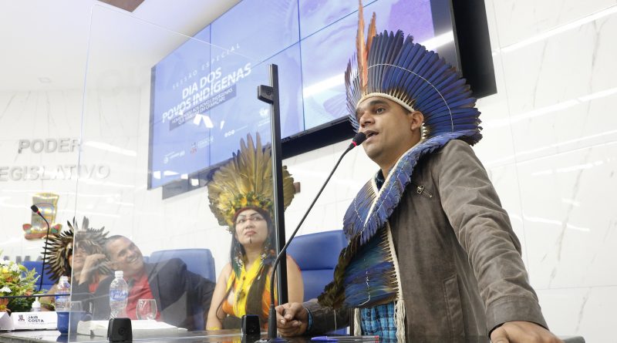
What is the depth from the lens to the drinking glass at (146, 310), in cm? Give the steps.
Edge pixels: (135, 309), (157, 309)
Real size parallel to the image plane ≈ 5.9 cm
Apparent size = 157 − 135 = 22 px
Focal length ≈ 480 px
Distance from the camera = focal length × real size / apparent size = 480 × 5.9 / 22 = 128.7 cm
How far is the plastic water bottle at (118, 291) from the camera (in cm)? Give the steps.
Edge pixels: (118, 270), (118, 317)
Real size parallel to the image plane ≈ 12.8 cm
Apparent size = 317 − 270 = 47 px
Distance from the camera = focal length × real size / apparent size = 480 × 12.8 / 47 = 130.7 cm
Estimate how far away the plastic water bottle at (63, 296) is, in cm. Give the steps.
Edge pixels: (63, 275), (61, 311)
Real size parallel to the image plane ≈ 16.0 cm
Apparent size = √((63 − 61)² + (311 − 275)²) = 36 px
Distance from the camera = focal length × real size / apparent size = 480 × 16.0 / 36 = 213.3 cm
